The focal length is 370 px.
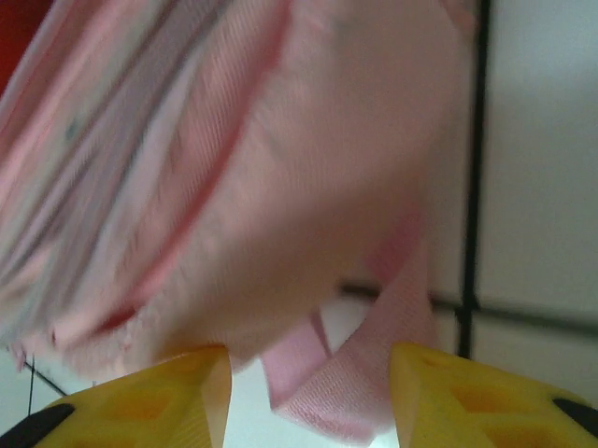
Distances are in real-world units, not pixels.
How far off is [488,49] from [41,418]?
12.6cm

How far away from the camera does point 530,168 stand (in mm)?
87

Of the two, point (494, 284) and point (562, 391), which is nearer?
point (562, 391)

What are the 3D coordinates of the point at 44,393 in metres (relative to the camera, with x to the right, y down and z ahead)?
(-0.180, 0.117, 0.259)

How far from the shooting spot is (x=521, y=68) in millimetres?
91

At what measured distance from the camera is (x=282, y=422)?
0.128 m

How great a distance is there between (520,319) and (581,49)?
0.064 meters

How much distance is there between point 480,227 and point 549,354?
0.107 ft

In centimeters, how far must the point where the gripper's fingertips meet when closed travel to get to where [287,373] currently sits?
2.9

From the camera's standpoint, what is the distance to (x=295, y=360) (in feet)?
0.388

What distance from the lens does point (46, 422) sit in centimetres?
6.0

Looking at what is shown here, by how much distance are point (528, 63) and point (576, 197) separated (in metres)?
0.035

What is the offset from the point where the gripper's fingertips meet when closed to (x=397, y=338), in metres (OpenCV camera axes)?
(0.025, -0.004, 0.008)

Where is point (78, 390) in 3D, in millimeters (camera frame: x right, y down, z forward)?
(-136, 101, 226)

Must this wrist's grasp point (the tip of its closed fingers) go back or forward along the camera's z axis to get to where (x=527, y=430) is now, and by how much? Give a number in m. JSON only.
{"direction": "back", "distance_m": 0.036}

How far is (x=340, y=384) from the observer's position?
0.104 meters

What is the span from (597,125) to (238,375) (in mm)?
134

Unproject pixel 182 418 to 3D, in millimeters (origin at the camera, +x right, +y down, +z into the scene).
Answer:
(-19, 32, 61)

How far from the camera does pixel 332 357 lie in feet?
0.353

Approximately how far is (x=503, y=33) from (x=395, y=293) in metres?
0.074

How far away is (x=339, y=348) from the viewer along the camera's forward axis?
10.7cm

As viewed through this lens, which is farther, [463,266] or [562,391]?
[463,266]

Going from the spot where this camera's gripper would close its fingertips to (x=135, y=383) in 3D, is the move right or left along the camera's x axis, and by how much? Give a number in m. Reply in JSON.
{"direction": "left", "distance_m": 0.034}

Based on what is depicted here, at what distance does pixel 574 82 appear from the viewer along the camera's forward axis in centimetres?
8.4

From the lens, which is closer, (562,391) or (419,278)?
(562,391)
